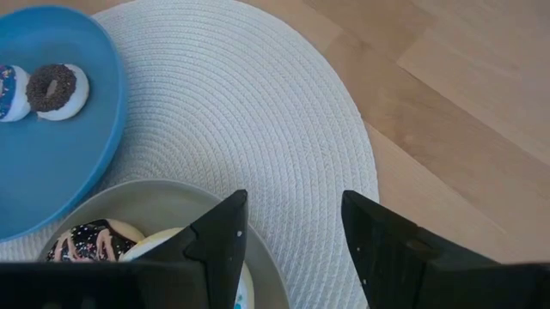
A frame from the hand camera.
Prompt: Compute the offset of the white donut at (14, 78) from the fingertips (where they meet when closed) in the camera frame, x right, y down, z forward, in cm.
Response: (-23.1, -8.4, 12.2)

